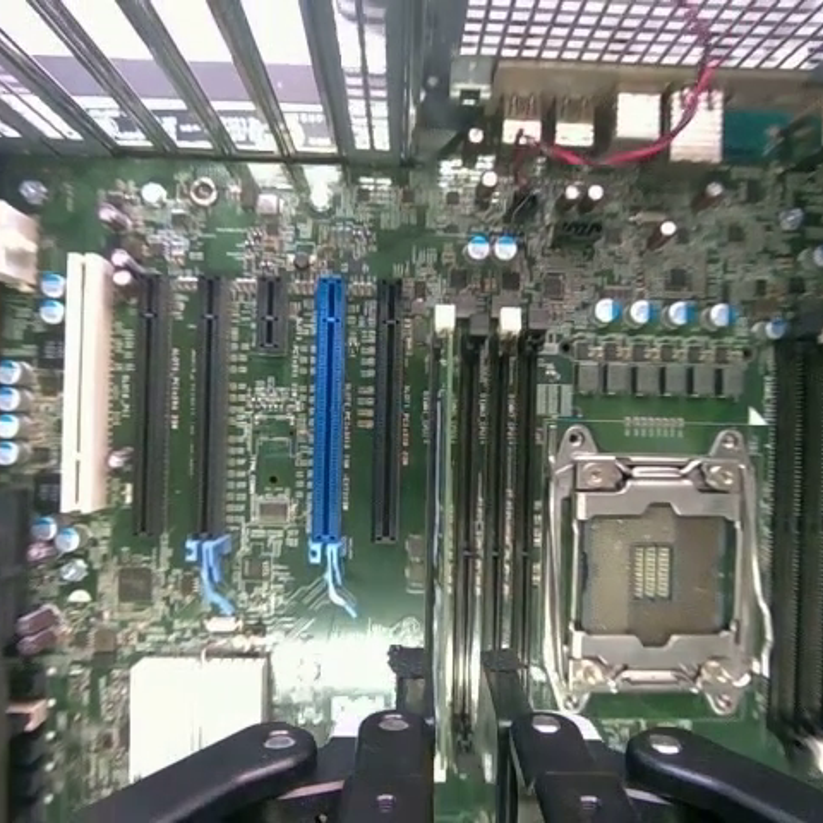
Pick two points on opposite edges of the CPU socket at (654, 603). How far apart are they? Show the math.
Real span ≈ 8.4 cm
Endpoints: (652, 691), (660, 454)
Apparent span = √((660 - 652)² + (691 - 454)²) = 237 px
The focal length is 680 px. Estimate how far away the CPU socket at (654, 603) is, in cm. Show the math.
Depth = focal length · real span / apparent span = 680 · 8.4 / 237 = 24.1 cm
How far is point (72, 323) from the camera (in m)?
0.22
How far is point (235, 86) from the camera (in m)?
0.19
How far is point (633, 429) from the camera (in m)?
0.24
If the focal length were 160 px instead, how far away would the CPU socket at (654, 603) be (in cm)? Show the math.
Depth = focal length · real span / apparent span = 160 · 8.4 / 237 = 5.7 cm
